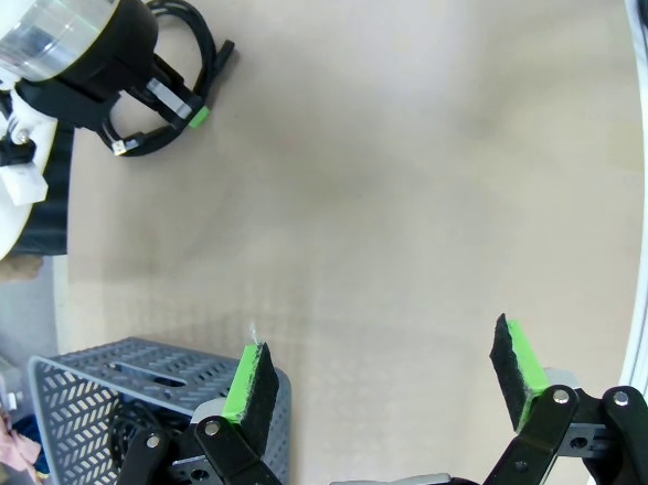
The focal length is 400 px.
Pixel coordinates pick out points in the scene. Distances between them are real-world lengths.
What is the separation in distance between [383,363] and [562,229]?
0.19 m

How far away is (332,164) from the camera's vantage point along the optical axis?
33.3cm

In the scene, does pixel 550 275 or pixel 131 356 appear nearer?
pixel 550 275

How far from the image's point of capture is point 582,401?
0.08 meters

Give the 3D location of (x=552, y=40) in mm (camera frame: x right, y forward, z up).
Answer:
(200, 280, 179)

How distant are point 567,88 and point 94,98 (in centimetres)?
36.1

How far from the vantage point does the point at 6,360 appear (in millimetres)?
1764

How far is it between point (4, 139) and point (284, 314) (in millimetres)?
267

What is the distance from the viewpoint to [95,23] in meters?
0.17

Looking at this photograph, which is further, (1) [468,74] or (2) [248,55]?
(2) [248,55]

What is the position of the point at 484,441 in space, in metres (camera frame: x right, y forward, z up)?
(0.144, 0.308, -0.177)

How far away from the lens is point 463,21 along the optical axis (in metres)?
0.30

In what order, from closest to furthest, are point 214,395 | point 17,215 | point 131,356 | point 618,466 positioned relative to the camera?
point 618,466
point 214,395
point 131,356
point 17,215

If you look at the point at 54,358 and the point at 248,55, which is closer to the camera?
the point at 54,358

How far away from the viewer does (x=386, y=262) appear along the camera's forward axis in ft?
1.07

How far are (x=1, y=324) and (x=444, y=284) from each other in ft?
8.13

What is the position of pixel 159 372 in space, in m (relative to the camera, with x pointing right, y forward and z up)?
(-0.136, 0.300, -0.107)

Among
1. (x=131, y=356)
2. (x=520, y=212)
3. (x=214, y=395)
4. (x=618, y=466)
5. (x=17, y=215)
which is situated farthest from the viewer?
(x=17, y=215)

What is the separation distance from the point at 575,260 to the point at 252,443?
0.30 m

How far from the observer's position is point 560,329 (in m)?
0.29

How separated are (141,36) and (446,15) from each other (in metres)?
0.25

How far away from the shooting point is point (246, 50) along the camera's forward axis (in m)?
0.35

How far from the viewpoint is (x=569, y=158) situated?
0.28 metres
